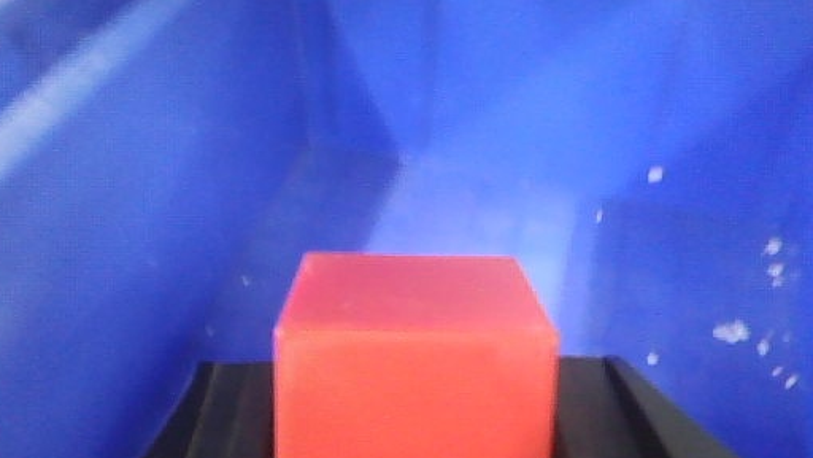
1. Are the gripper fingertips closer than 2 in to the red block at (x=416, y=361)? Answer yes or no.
Yes.
